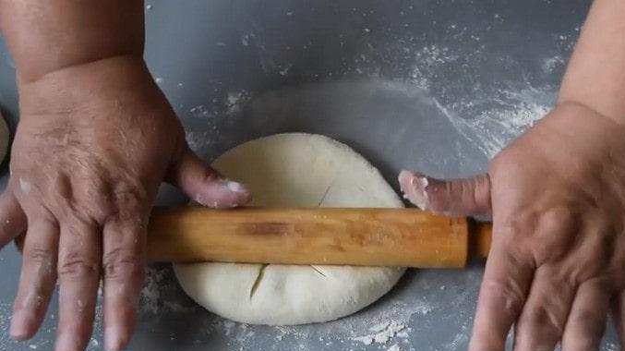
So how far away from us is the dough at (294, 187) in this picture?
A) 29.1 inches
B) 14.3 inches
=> A)
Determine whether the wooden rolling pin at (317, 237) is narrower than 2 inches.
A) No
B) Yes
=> B)
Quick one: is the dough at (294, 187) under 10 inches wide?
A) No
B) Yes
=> B)
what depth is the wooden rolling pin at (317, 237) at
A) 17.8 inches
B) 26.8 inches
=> B)
